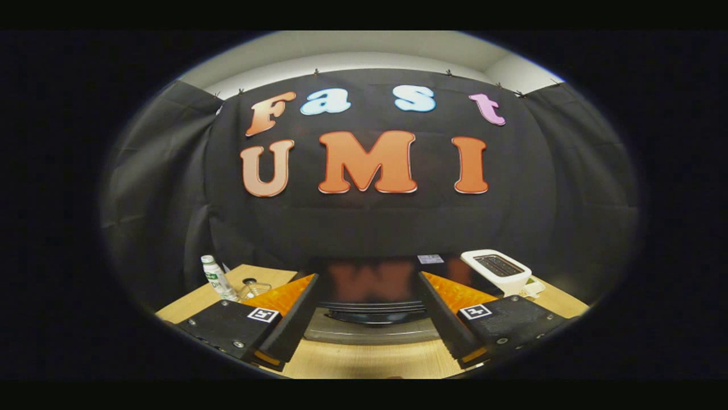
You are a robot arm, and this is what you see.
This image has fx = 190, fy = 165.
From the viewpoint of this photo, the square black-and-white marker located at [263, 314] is 2.8 inches away.
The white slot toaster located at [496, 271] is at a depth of 14.5 inches.
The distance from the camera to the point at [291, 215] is 29.5 inches.
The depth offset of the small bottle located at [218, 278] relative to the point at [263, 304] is 11.6 inches.
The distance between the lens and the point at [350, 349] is 11.0 inches.
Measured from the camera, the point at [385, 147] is 27.1 inches away.
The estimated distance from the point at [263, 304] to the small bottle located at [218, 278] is 19.9 inches.
